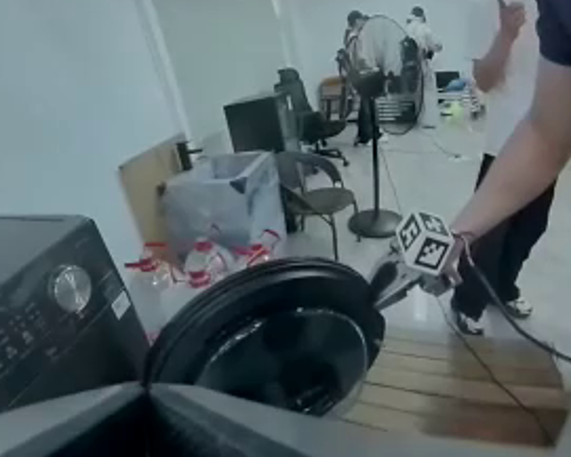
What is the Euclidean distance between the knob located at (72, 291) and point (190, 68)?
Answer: 2.27 meters.
